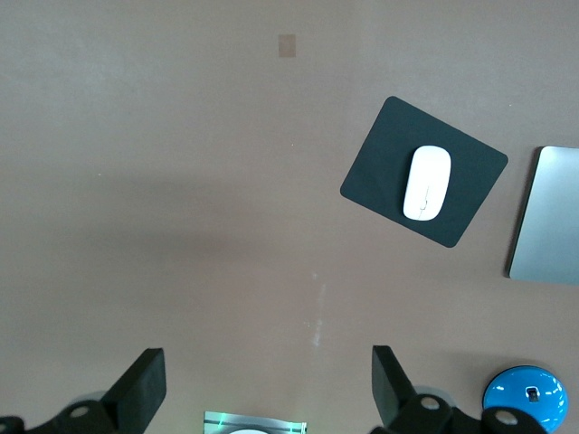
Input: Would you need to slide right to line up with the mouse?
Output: yes
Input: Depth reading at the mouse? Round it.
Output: 0.51 m
